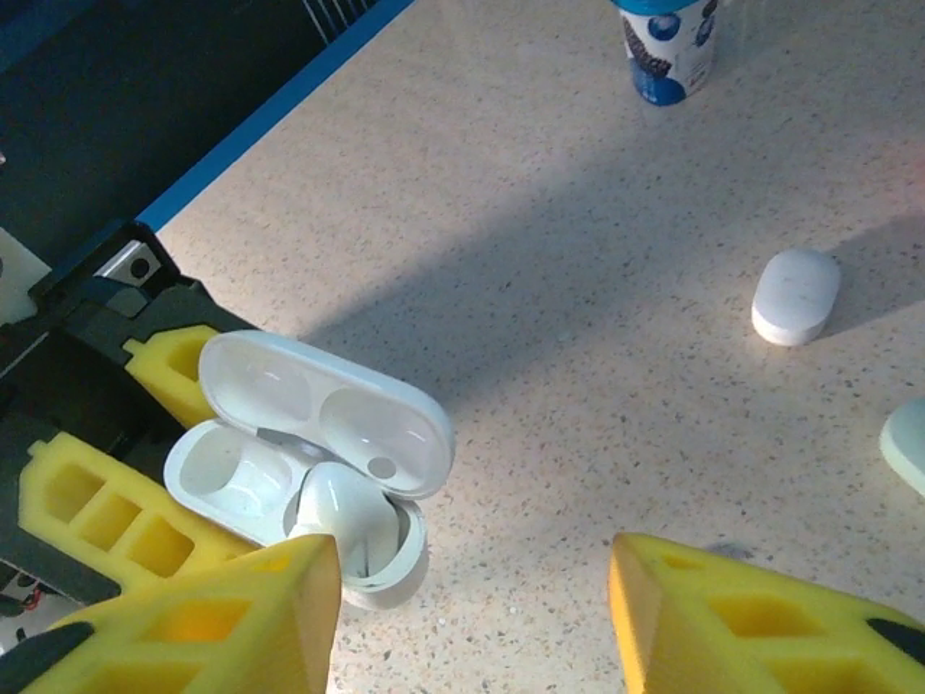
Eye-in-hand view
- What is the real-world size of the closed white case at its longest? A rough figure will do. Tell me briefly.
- Maybe 60 mm.
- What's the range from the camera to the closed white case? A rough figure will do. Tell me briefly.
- Close to 321 mm.
